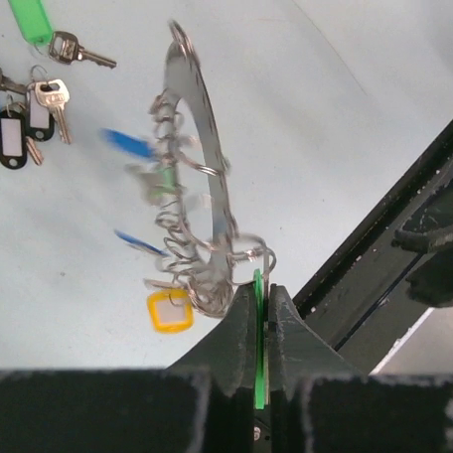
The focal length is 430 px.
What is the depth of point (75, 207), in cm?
38.5
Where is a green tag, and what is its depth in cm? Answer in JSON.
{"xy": [36, 24], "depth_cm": 34.4}
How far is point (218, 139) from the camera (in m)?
0.41
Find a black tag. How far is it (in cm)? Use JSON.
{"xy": [10, 118], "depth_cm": 35.2}
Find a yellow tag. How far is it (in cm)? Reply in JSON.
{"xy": [168, 302], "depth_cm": 42.8}
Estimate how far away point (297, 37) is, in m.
0.41
